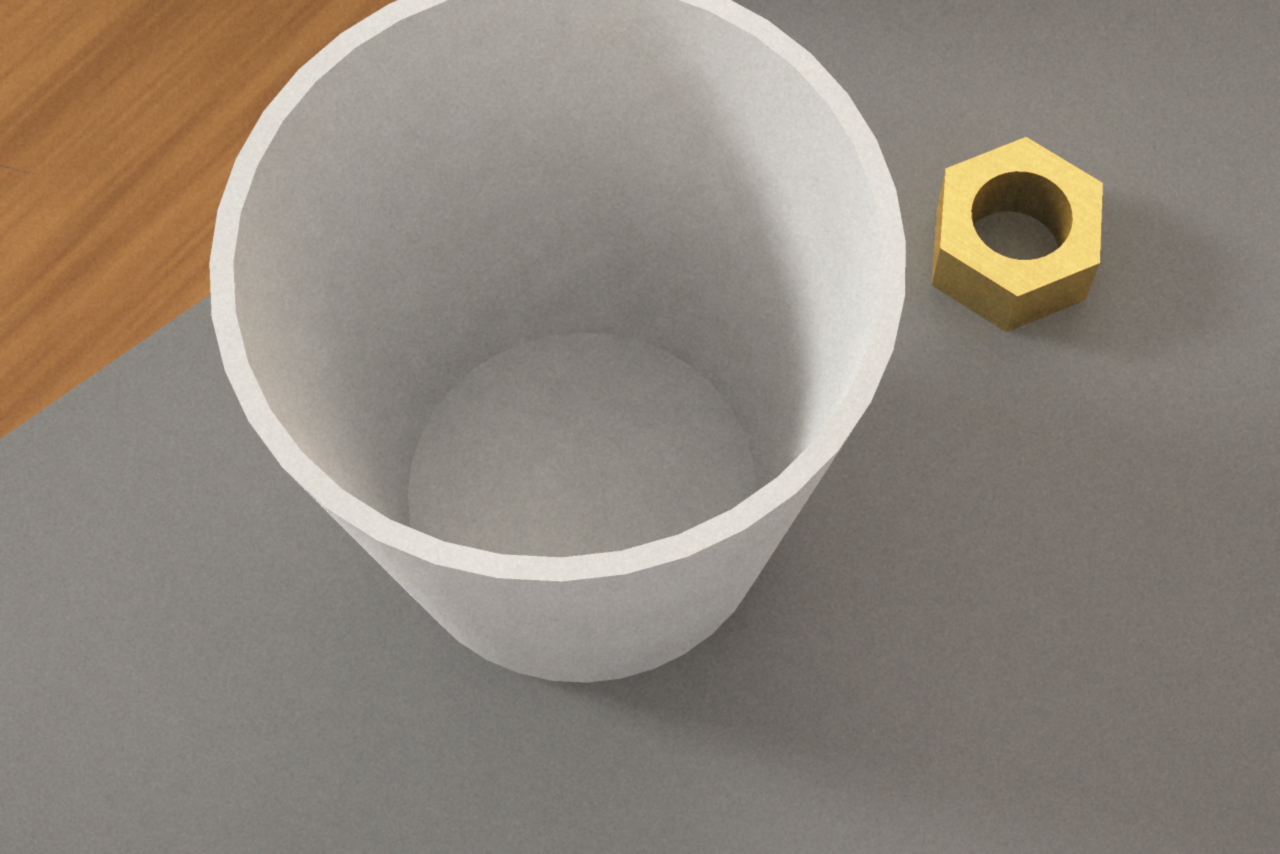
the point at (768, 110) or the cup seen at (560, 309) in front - the point at (768, 110)
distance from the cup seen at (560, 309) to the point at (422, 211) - 4 cm
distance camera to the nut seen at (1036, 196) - 37 cm
